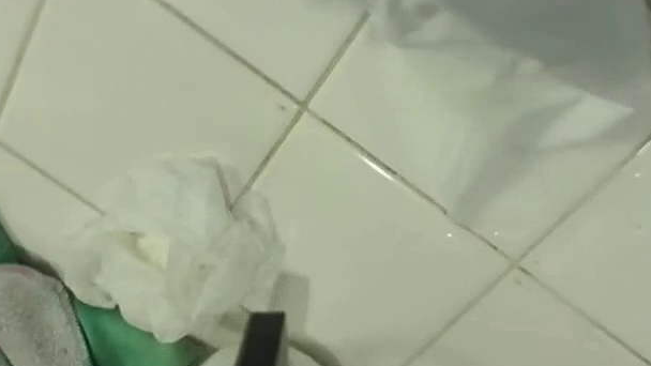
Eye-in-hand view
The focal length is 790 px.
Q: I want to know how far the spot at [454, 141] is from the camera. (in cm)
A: 31.4
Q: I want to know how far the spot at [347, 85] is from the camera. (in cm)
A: 31.6
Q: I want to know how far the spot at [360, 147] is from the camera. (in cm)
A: 32.9
